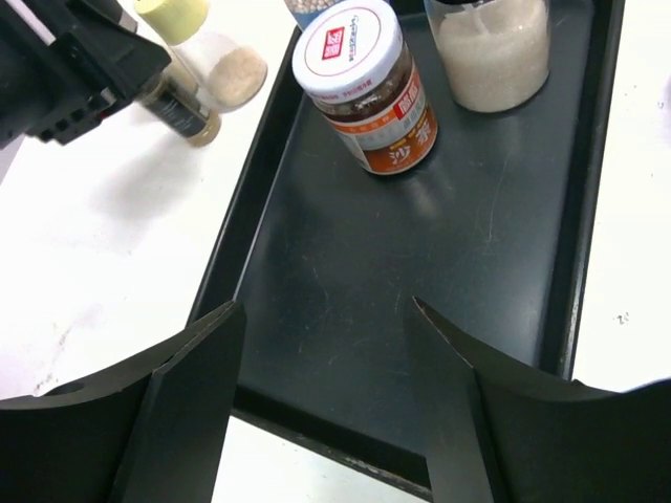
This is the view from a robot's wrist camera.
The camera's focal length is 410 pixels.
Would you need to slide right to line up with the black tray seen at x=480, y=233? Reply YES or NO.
YES

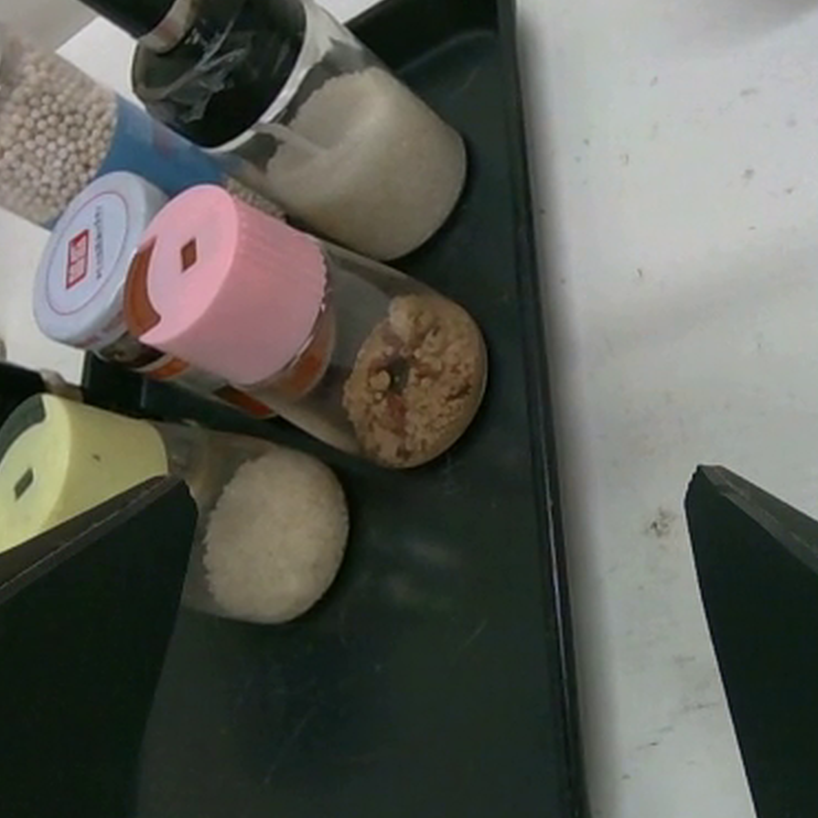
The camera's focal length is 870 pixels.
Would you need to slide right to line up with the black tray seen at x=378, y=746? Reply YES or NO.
NO

